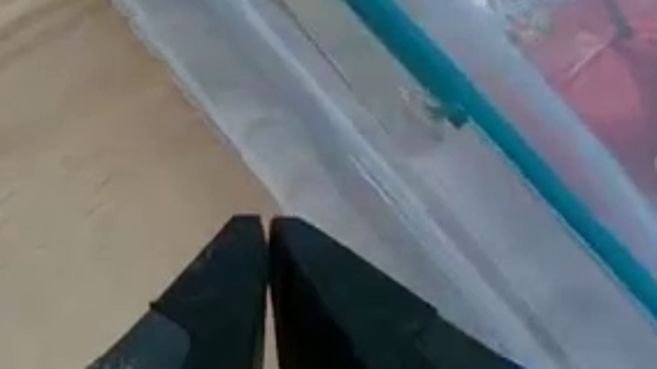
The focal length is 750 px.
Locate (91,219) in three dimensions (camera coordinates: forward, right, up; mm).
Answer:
(184, -60, -9)

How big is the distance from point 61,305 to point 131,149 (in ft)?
0.144

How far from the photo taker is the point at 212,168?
0.648 feet

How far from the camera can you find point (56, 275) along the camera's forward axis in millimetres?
178

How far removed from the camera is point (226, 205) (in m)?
0.195

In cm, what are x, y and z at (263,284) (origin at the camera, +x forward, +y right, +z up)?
(8.7, -0.8, -1.1)

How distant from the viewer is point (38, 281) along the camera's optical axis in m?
0.176

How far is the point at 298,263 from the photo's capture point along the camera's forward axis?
86 millimetres

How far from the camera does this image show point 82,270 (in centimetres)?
18.0

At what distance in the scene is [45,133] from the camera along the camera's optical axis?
188 mm

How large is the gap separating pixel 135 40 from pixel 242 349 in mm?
153

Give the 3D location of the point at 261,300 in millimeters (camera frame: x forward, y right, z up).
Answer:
(83, -8, -13)

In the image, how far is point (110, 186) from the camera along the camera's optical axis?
0.188 meters

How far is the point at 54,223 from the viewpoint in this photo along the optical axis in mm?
181
